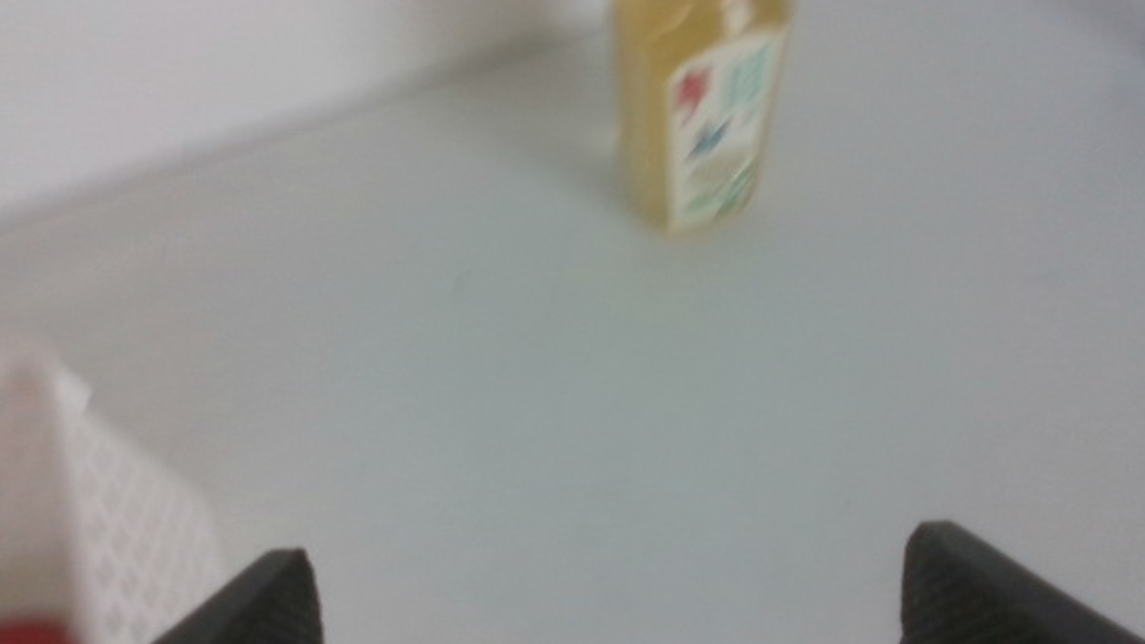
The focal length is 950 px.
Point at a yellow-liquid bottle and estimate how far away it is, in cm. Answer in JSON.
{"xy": [702, 30], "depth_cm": 35.4}
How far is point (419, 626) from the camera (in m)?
0.403
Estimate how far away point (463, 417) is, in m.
0.439
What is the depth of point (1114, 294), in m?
0.434
